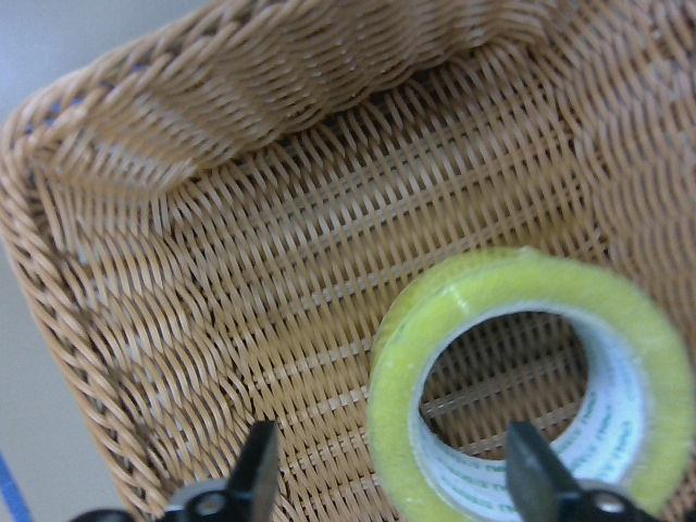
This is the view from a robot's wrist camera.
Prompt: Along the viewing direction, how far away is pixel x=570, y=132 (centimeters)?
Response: 24.6 centimeters.

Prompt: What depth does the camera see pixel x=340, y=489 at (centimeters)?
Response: 26.7 centimeters.

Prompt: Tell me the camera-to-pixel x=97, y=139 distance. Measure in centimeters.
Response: 20.6 centimeters.

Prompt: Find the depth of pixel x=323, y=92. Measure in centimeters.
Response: 22.8 centimeters.

